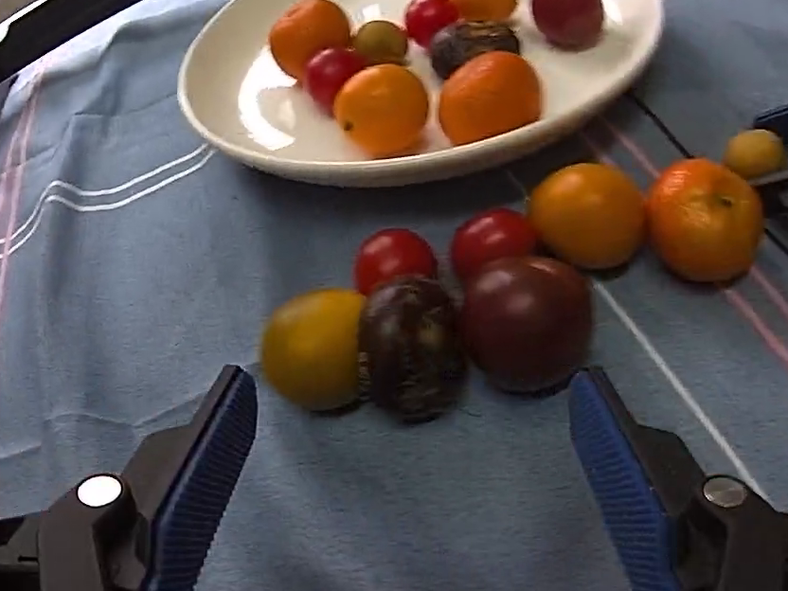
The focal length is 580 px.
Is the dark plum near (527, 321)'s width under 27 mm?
No.
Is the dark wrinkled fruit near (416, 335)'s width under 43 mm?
Yes.
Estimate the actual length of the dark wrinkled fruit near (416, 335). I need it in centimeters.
4.4 cm.
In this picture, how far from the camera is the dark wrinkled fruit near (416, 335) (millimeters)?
160 mm.
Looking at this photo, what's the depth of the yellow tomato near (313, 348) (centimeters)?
16.6 cm.
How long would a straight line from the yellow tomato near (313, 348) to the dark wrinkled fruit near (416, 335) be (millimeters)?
31 mm.
